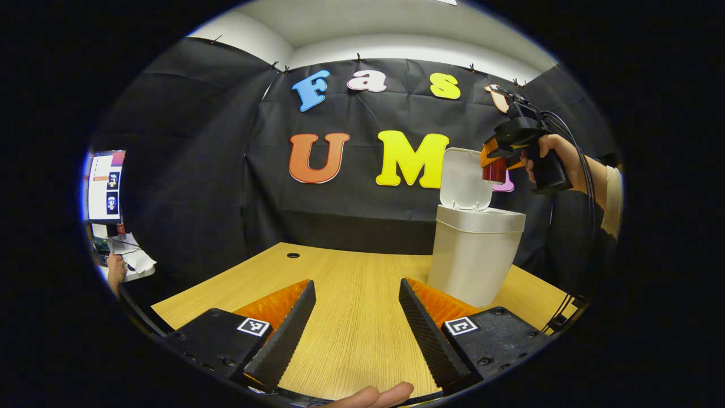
- viewer distance to the spot at (421, 183) (cm): 77.4
- depth at the spot at (324, 100) (cm): 78.4
- lens-to-spot at (354, 203) distance (cm): 78.2
